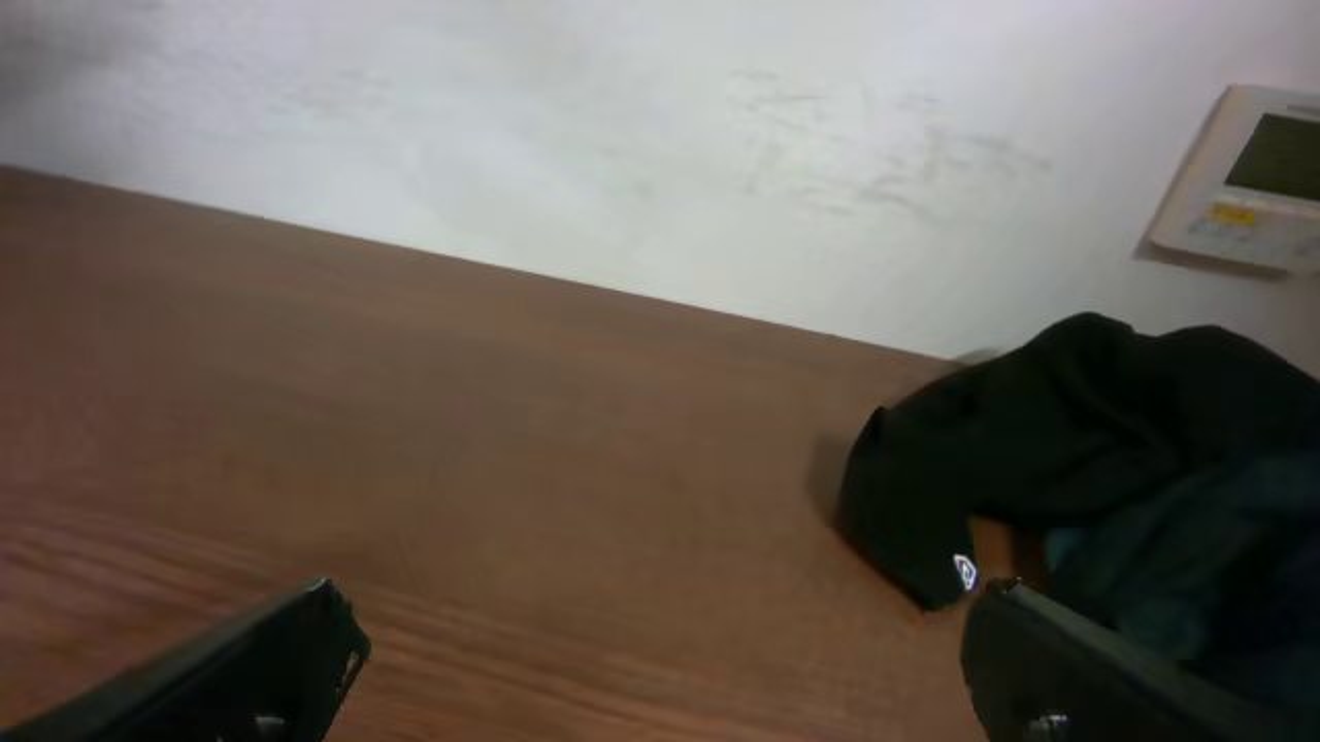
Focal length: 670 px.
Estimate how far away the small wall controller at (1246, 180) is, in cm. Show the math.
Actual size ≈ 13.0 cm
Edge pixels: (1233, 259), (1262, 87)
Size in the image = sqrt((1262 - 1233)^2 + (259 - 87)^2) = 174 px
Distance = focal length * actual size / size in the image = 670 * 13.0 / 174 = 50.1 cm
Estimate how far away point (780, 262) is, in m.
0.598
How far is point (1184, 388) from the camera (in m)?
0.382
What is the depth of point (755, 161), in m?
0.560
